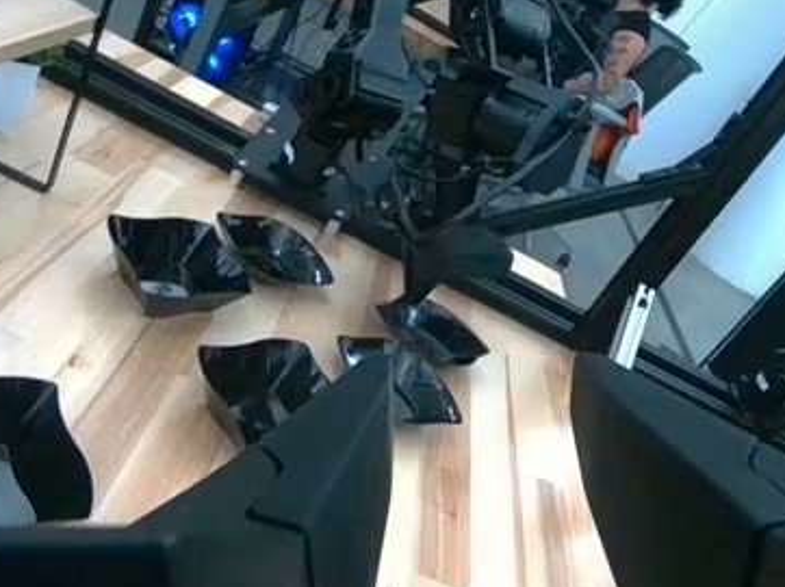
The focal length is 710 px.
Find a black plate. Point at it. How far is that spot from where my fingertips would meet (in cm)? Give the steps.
Where the fingertips would meet: at (488, 392), depth ≈ 11.0 cm
Black plate: at (185, 276), depth ≈ 52.6 cm
Forward = object depth − fingertip depth = 52.6 − 11.0 = 41.6 cm
Right of the fingertips ≈ -18.8 cm
Down from the fingertips ≈ -1.4 cm
Straight-line distance = √(forward² + right² + down²) = √(41.6² + (-18.8)² + (-1.4)²) = 45.7 cm
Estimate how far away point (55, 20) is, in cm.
43.6
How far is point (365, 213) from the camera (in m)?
0.73
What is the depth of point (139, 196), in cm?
60.4
